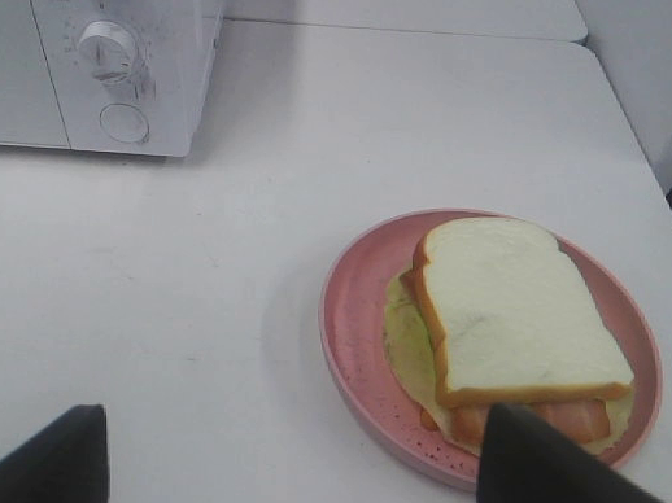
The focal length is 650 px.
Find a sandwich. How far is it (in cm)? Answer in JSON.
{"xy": [492, 318], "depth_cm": 38.6}
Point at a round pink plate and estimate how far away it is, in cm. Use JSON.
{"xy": [353, 298], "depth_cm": 44.0}
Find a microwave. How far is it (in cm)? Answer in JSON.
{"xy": [82, 74], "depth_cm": 45.8}
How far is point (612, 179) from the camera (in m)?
0.548
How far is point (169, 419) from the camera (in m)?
0.389
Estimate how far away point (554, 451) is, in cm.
9.8
